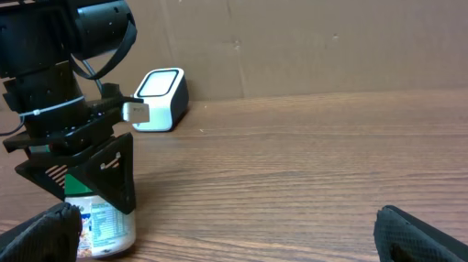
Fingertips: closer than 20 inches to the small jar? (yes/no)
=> yes
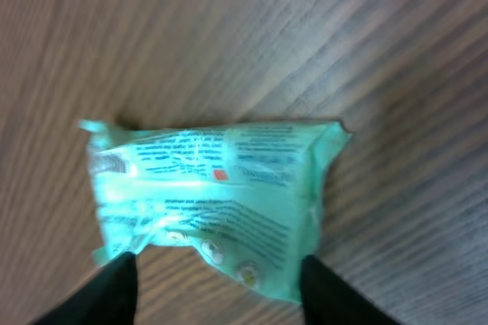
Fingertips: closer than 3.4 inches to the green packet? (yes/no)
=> yes
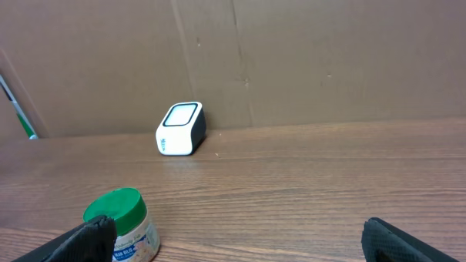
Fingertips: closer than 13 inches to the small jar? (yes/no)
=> yes
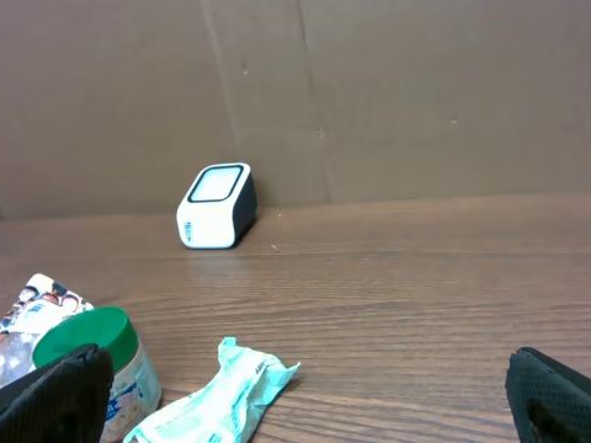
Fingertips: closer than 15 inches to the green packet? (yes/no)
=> yes
